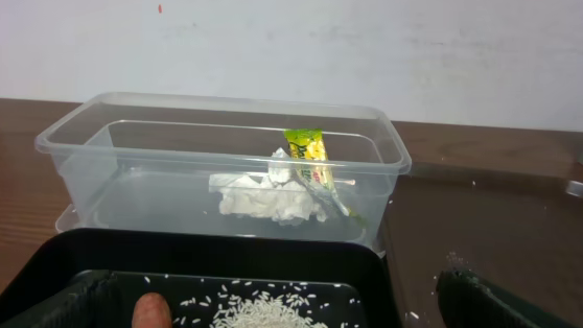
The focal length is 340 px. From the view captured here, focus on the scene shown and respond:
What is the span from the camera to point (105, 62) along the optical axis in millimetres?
581

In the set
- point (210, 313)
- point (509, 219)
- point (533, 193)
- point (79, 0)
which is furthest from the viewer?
point (79, 0)

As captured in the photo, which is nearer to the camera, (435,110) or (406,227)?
(406,227)

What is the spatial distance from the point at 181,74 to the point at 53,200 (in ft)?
1.007

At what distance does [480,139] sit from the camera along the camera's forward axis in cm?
58.4

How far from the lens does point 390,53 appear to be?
0.572m

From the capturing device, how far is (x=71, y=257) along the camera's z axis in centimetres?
27.3

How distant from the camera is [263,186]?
287mm

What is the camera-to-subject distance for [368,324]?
267 millimetres

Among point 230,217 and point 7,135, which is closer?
point 230,217

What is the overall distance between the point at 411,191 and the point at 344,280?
0.183m

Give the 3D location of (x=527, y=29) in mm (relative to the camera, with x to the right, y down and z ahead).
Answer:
(375, -214, 553)

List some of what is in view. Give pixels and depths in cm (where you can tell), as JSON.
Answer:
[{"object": "wrapper", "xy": [306, 157]}, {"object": "tissue", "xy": [259, 195], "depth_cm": 29.3}]

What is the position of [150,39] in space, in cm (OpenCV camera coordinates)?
(-23.7, -21.0, 56.1)

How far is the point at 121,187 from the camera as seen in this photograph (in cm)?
29.1

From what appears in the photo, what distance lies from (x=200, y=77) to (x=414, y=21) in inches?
14.46

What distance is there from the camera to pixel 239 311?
0.264 meters

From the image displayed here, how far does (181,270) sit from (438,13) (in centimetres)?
52.7
